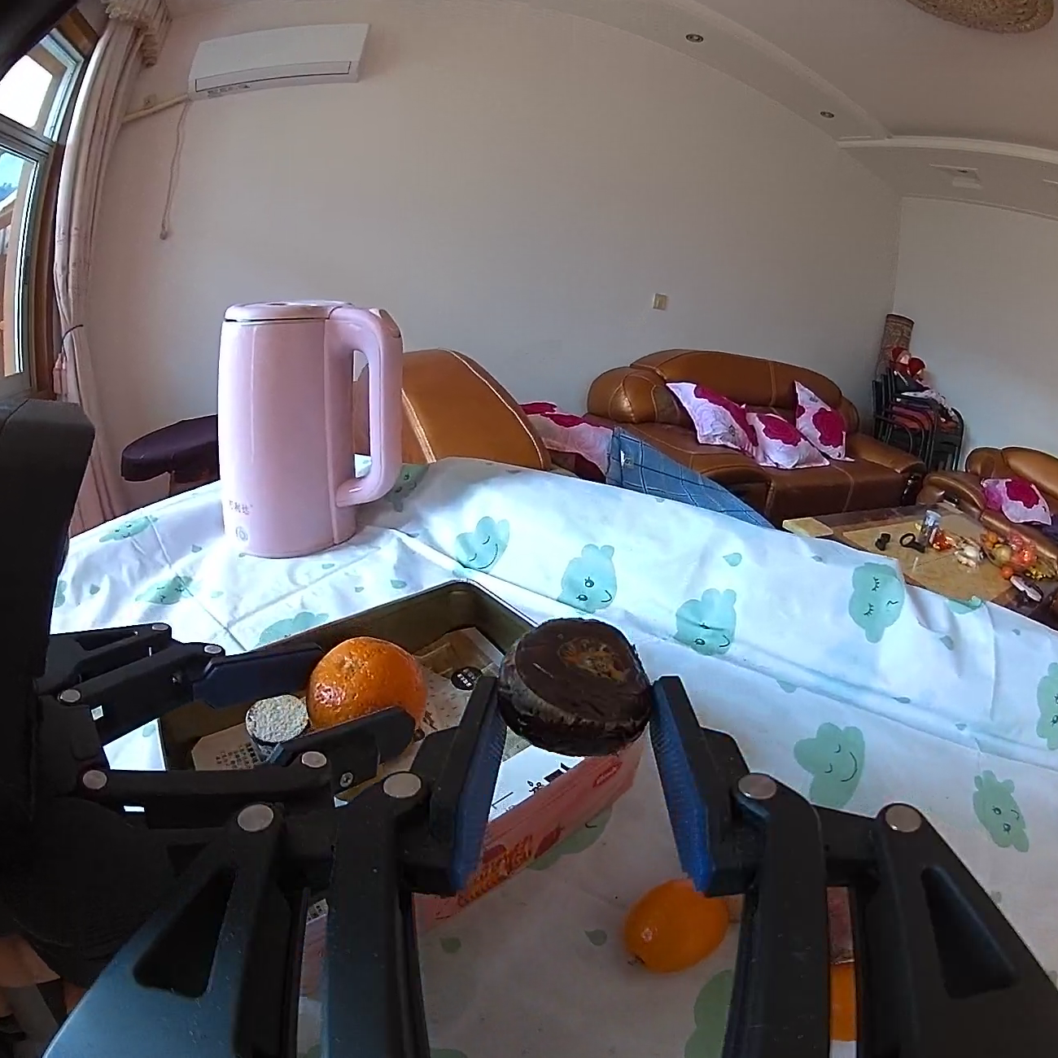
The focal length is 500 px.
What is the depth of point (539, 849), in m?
0.181
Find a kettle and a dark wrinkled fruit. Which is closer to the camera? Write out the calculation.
Kettle: pixel (290, 487), depth ~ 36.6 cm
Dark wrinkled fruit: pixel (574, 688), depth ~ 10.4 cm
Comparison: 10.4 < 36.6
Answer: dark wrinkled fruit
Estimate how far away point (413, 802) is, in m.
0.073
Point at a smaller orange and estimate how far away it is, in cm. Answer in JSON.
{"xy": [674, 927], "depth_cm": 13.6}
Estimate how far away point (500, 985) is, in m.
0.131
